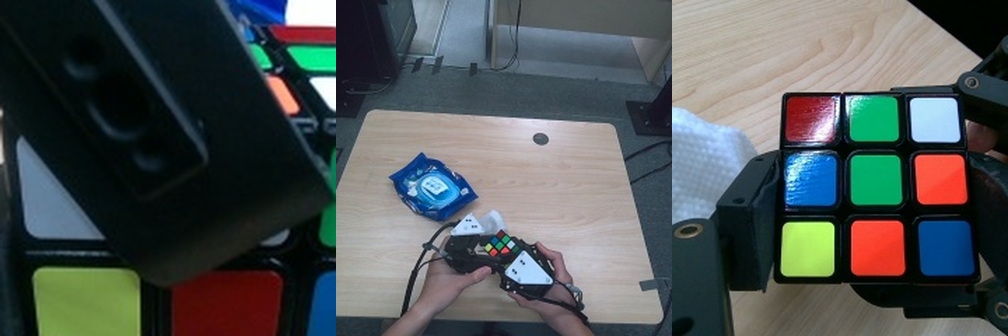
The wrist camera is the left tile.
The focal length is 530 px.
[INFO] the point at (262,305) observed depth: 7.1 centimeters.
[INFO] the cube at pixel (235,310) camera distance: 7.2 centimeters.
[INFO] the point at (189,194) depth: 6.1 centimeters.
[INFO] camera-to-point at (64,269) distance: 6.9 centimeters.
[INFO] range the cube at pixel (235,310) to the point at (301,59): 3.7 centimeters.
